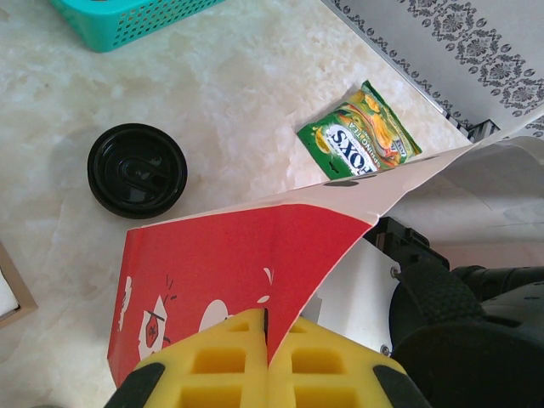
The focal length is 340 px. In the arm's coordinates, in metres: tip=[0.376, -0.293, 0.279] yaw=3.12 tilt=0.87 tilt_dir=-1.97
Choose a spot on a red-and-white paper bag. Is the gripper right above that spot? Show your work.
Red-and-white paper bag: at (229, 255)
Spot straight below the gripper: (158, 323)
Gap right in the picture ≈ -0.007 m (measured parallel to the ground, though from here the point appears right of the landing spot)
Gap up in the picture ≈ 0.024 m
Picture right, in the arm's axes = (cos(yaw), sin(yaw)) = (cos(3.12), sin(3.12)) = (-1.000, 0.022)
Picture up, in the arm's axes = (-sin(yaw), cos(yaw)) = (-0.022, -1.000)
Move = gap right × picture right + gap up × picture up = -0.007 × (-1.000, 0.022) + 0.024 × (-0.022, -1.000) = (0.006, -0.024) m
Target = tip + move = (0.376, -0.293) + (0.006, -0.024) = (0.382, -0.317) m
Length of the move = √(0.006² + (-0.024)²) = 0.025 m
Lined up (within 0.02 m)? 0.025 ≥ 0.02, so no
